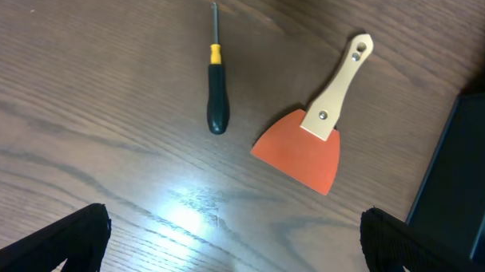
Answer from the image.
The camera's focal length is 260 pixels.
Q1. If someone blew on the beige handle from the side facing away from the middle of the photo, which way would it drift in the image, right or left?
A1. Left.

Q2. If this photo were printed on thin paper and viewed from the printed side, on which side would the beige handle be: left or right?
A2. Right.

